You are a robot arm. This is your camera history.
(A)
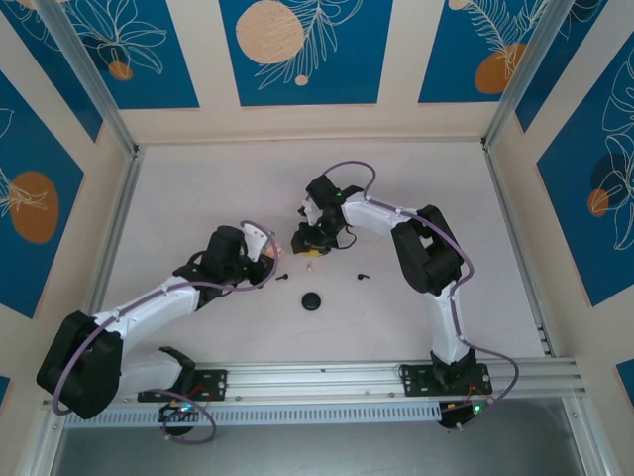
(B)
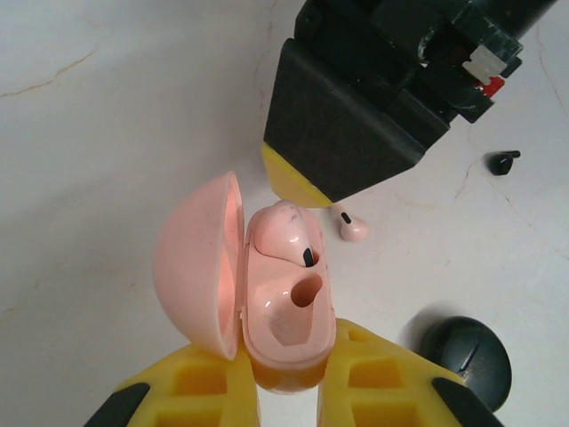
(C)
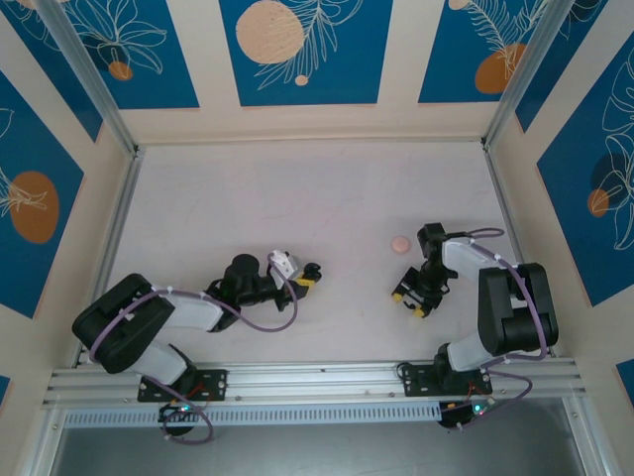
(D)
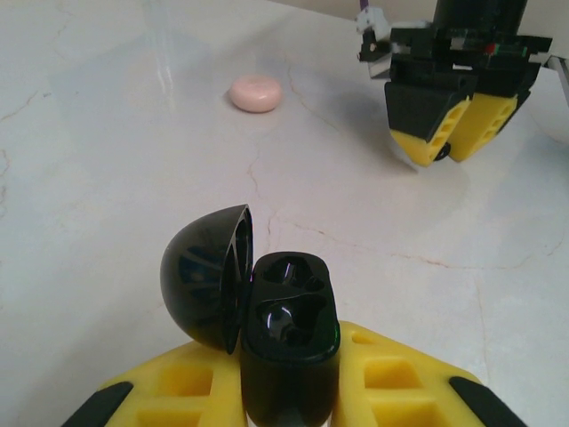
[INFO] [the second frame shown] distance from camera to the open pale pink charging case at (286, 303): 79 mm.
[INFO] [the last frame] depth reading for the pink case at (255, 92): 320 mm.
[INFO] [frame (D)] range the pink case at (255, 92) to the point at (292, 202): 128 mm.
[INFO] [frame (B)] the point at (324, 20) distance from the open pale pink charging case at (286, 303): 92 mm.
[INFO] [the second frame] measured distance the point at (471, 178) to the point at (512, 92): 108 mm.
